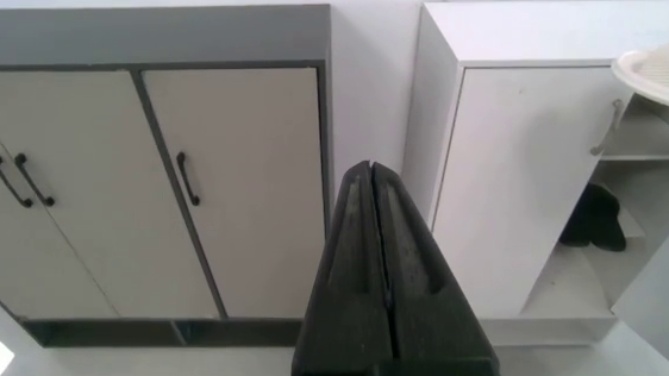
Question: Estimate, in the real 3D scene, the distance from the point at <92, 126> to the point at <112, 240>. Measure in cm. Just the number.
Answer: 22.4

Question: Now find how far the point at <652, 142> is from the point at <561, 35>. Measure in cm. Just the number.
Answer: 27.2

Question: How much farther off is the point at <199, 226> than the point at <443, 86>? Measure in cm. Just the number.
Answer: 11.2

